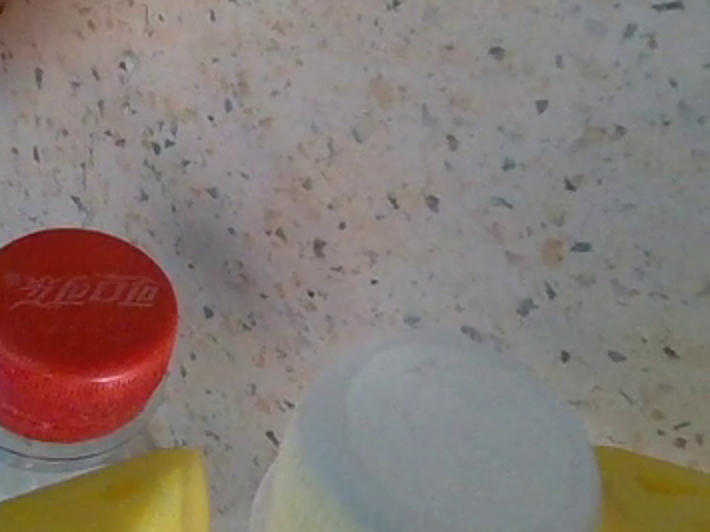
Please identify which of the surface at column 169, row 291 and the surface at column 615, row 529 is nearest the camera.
The surface at column 615, row 529.
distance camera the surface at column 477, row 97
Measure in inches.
3.9 in.
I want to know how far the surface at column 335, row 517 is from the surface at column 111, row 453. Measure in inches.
2.2 in.
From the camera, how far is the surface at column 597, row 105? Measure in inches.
3.5 in.
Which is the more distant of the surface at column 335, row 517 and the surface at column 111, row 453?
The surface at column 111, row 453.
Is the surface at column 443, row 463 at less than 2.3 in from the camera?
No.
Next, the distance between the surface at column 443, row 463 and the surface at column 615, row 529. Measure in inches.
0.7 in.
